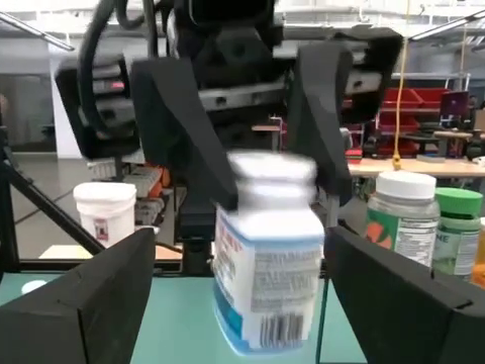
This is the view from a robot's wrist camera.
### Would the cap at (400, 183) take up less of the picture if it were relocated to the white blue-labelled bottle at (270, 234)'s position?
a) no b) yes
a

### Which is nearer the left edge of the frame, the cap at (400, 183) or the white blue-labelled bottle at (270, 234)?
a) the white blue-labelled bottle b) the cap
a

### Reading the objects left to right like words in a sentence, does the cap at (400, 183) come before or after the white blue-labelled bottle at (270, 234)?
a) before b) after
b

